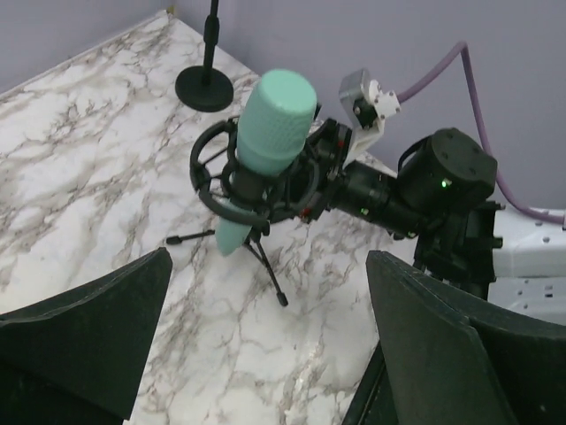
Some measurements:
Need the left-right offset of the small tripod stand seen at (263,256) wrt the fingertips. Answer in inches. Left 1.0 in.
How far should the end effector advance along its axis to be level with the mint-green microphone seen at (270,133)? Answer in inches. 3.5 in.
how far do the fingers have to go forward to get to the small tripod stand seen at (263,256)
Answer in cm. 20.3 cm.
